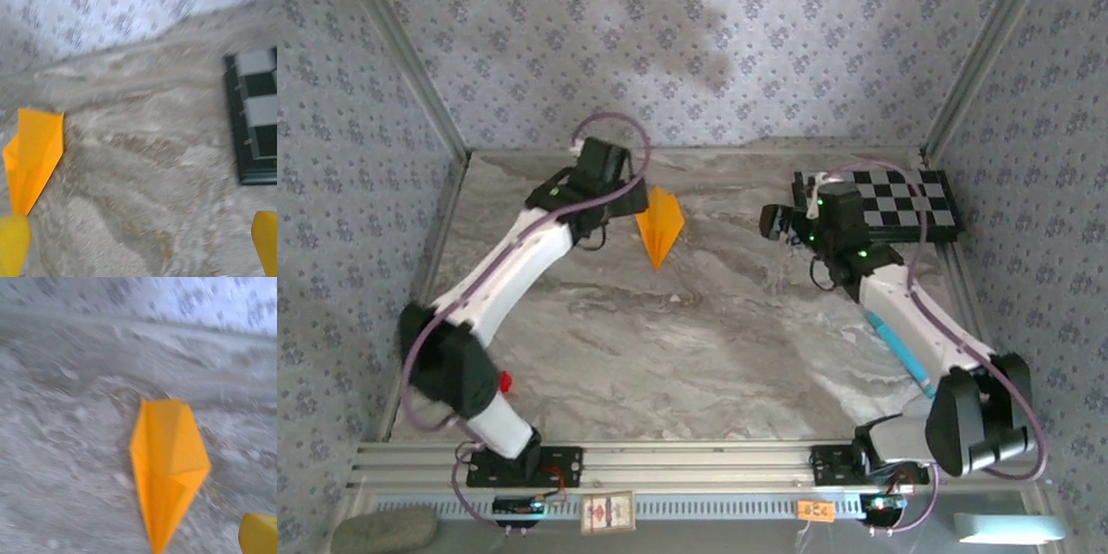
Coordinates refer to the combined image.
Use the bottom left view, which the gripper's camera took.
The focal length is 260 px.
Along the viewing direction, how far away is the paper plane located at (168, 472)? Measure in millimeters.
Close to 299 millimeters.
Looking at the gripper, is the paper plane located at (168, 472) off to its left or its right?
Hmm, right.
